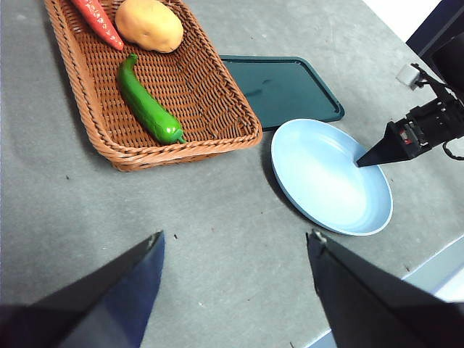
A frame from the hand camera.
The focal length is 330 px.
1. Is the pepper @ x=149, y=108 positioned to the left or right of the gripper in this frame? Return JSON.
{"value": "left"}
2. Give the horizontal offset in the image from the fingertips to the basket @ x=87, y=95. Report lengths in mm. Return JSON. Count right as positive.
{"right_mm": -146}
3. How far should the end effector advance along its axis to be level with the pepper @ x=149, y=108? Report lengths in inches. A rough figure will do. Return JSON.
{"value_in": 10}
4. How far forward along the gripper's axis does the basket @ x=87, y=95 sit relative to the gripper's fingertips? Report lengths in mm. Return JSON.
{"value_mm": 214}
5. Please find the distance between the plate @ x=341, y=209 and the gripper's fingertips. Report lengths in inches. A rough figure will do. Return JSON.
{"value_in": 14}
